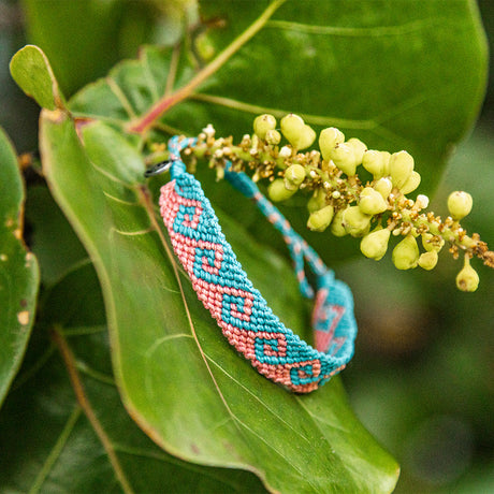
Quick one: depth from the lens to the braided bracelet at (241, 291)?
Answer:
209 mm.
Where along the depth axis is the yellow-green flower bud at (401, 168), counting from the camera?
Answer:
203 mm.
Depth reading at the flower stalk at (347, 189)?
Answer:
208 mm.
